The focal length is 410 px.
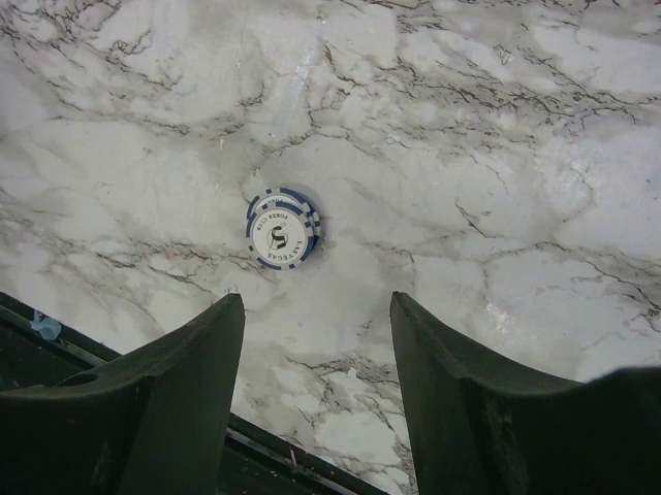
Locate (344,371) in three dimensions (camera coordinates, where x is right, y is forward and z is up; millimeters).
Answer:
(7, 263, -79)

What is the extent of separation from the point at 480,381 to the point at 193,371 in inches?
2.46

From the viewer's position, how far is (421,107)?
21.8 cm

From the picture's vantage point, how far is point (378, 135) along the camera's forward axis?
22.6 cm

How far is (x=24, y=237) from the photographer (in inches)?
11.42

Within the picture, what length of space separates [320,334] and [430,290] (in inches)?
2.95

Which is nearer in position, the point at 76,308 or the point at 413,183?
the point at 413,183

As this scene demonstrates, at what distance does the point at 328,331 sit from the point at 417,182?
10.8 cm

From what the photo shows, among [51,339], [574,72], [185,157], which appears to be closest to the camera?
[574,72]

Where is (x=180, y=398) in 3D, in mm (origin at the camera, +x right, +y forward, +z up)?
(-32, 85, -32)

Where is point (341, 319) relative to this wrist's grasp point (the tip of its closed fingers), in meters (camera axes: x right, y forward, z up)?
(0.011, 0.106, -0.024)

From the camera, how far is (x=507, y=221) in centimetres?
22.2

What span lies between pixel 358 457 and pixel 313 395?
5.4 cm

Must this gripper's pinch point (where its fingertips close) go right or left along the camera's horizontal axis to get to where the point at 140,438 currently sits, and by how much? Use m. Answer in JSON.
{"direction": "left", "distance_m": 0.026}

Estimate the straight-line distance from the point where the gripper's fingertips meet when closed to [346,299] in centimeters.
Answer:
10.4

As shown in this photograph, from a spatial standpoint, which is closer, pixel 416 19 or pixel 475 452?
pixel 475 452

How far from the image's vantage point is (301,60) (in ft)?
0.737

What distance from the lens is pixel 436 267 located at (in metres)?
0.236

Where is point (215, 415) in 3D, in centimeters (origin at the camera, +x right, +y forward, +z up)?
(-3.2, 10.9, -4.5)

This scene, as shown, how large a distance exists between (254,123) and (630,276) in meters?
0.226

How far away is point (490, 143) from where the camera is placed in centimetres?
21.5

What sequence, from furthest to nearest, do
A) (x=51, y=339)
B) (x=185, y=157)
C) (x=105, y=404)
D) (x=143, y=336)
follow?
(x=51, y=339) > (x=143, y=336) > (x=185, y=157) > (x=105, y=404)

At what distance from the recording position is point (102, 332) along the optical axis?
0.296 m

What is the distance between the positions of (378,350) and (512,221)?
11.1 cm

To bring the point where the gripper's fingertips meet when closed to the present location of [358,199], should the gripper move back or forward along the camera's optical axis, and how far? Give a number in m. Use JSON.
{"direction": "forward", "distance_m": 0.087}

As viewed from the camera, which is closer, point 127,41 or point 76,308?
point 127,41

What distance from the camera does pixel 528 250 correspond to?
0.734 feet
